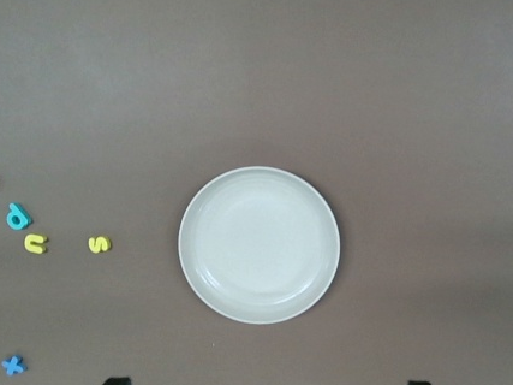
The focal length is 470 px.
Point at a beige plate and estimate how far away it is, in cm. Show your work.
Location: (260, 244)
Endpoints: (178, 245), (340, 245)
Size in pixels = 340 - 178 = 162 px
Actual size: about 20.0 cm
Depth = focal length * actual size / size in pixels = 470 * 20.0 / 162 = 58.0 cm
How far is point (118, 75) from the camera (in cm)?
56.2
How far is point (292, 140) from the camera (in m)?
0.571
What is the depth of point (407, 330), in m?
0.615
